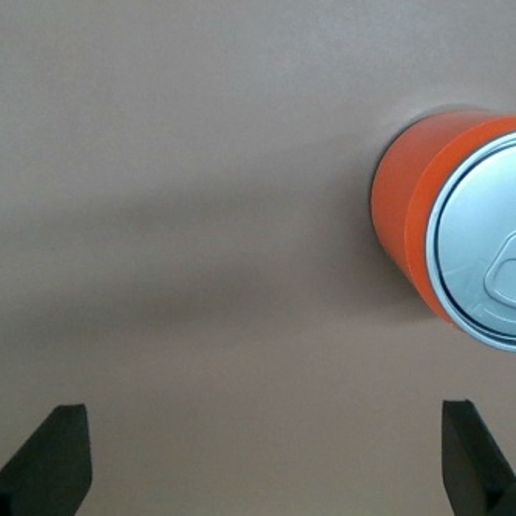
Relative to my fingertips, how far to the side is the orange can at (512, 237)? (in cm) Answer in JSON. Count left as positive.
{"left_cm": -16.0}
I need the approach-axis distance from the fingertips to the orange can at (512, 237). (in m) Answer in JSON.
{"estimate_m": 0.262}
